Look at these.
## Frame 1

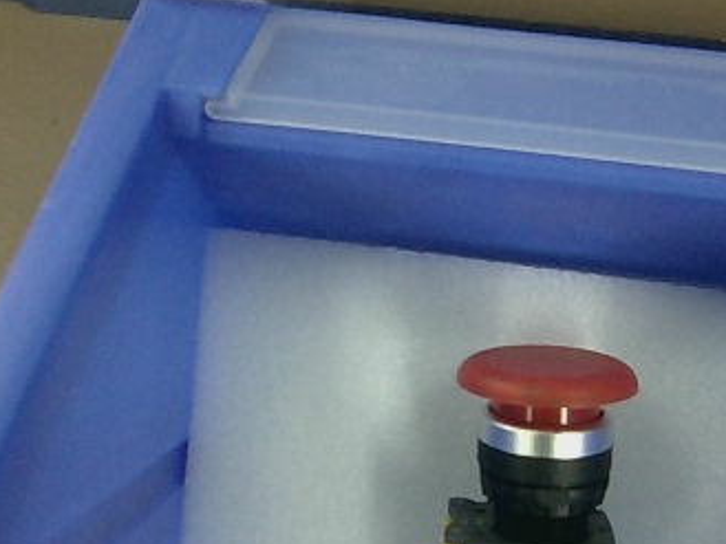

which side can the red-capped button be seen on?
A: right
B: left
A

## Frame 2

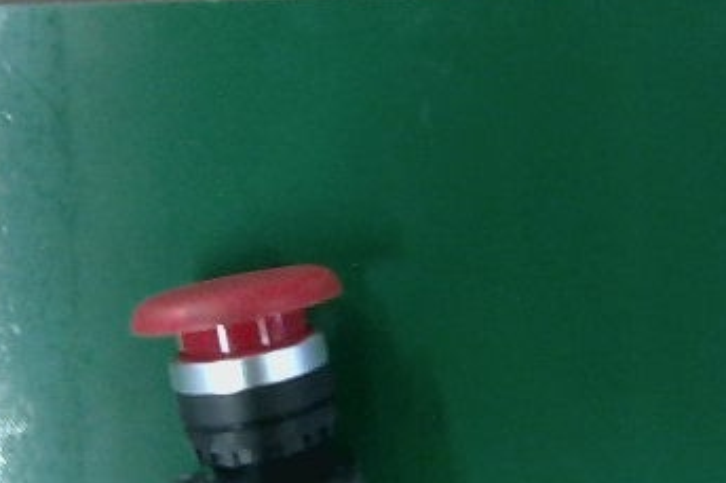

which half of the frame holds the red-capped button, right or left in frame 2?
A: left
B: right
A

